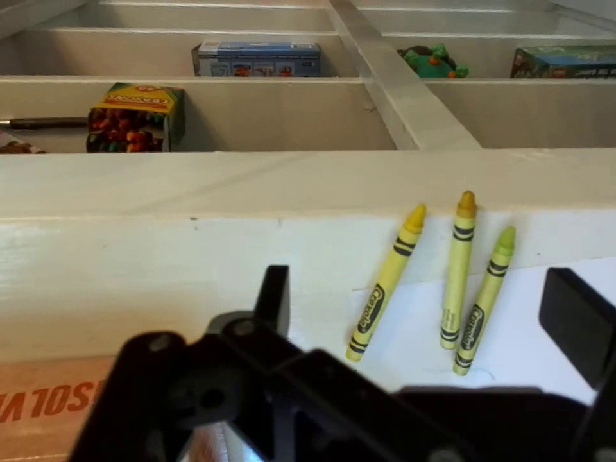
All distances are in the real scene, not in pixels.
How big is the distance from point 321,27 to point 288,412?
1072 millimetres

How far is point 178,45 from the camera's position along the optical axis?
2.574 ft

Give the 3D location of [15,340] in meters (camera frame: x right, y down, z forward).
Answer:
(-0.136, 0.051, 0.225)

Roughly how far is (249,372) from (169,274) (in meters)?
0.114

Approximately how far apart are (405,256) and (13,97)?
531 millimetres

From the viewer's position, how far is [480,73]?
0.843 m

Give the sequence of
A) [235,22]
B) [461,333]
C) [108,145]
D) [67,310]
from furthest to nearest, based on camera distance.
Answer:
[235,22]
[108,145]
[461,333]
[67,310]

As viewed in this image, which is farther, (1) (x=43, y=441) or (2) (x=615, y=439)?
(1) (x=43, y=441)

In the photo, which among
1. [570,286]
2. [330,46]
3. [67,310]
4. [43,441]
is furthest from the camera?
[330,46]

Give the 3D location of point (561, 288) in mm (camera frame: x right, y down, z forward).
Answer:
(78, 18, 142)

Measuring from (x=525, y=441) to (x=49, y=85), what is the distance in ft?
1.951

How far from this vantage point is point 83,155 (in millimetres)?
238

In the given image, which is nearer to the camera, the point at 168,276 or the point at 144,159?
the point at 168,276

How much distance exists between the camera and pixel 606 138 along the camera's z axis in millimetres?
613

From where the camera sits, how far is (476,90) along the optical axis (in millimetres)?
573

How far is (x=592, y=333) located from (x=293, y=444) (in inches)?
3.45

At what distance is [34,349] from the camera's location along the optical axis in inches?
8.99

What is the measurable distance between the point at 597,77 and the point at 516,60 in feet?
0.457

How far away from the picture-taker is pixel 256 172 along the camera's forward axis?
223 millimetres

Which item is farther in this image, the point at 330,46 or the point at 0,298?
the point at 330,46

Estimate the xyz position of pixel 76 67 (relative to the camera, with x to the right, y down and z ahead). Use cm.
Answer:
(-38.4, -27.2, 79.8)

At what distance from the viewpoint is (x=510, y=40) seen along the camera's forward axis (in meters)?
0.819

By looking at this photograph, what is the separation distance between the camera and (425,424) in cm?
7.5
